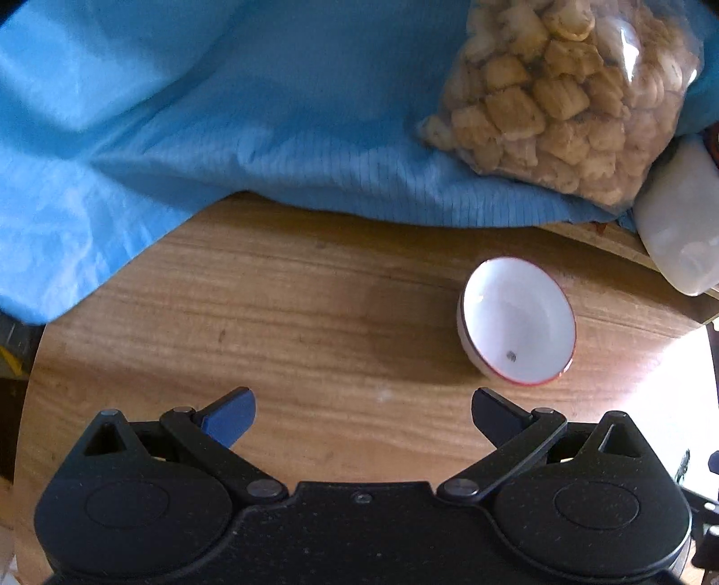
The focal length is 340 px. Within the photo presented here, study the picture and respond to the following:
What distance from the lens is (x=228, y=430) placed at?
0.114 metres

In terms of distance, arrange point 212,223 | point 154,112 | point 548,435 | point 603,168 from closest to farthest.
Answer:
point 548,435 → point 603,168 → point 154,112 → point 212,223

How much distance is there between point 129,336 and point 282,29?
0.770 ft

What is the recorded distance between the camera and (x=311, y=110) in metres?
0.194

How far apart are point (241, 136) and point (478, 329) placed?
0.200 meters

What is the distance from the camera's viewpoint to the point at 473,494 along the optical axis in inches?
2.22

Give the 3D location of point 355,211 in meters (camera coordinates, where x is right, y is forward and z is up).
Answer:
(-0.006, 0.219, 0.066)

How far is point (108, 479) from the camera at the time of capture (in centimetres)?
4.9

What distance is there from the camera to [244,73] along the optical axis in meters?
0.178

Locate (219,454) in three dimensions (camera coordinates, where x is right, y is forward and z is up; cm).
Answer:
(-3.6, 7.2, -3.5)

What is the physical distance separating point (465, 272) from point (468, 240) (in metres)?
0.031

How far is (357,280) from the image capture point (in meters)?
0.235

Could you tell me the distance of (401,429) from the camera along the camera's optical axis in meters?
0.198

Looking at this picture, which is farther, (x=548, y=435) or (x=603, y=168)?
(x=603, y=168)

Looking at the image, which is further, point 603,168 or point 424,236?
point 424,236

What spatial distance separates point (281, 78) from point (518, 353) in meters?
0.250

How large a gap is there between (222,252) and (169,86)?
5.20 inches

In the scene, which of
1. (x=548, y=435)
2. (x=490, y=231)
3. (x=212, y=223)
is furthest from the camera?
(x=490, y=231)

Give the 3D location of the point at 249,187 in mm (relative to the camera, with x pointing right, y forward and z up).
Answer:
(-77, 207, 82)

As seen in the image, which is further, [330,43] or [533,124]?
[330,43]

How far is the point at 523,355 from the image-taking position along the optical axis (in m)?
0.216

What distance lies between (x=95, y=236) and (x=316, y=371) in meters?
0.205

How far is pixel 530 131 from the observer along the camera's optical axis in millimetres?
150
